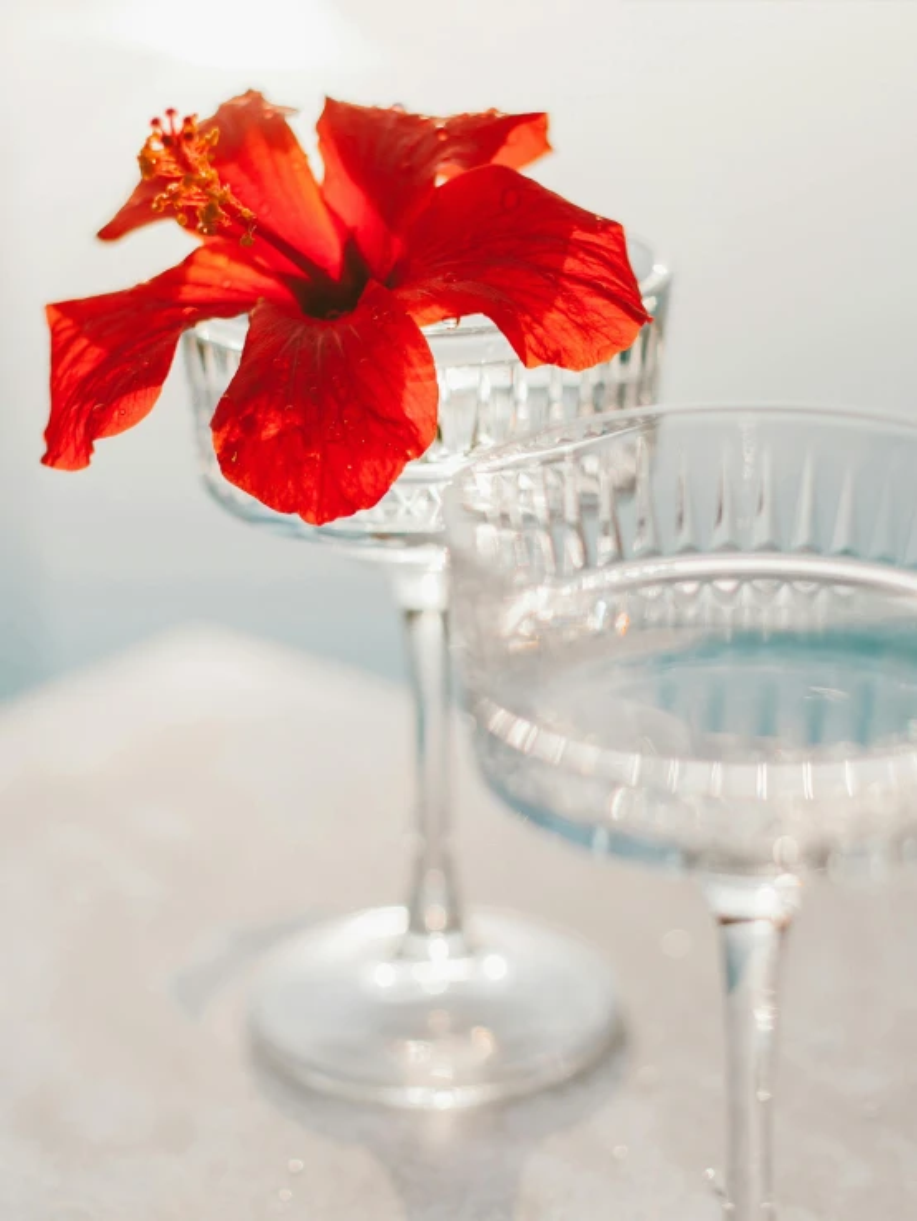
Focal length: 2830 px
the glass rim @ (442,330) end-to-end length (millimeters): 92
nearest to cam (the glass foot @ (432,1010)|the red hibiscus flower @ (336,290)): red hibiscus flower
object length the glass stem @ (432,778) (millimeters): 82
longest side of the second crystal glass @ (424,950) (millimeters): 163
